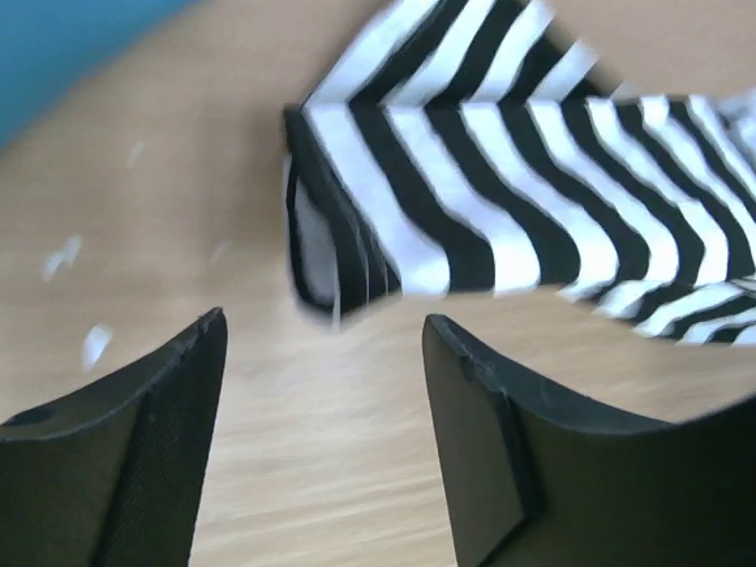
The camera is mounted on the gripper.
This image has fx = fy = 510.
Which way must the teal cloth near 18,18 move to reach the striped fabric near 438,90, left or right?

Right

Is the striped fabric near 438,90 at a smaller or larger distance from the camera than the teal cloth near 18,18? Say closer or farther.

Farther

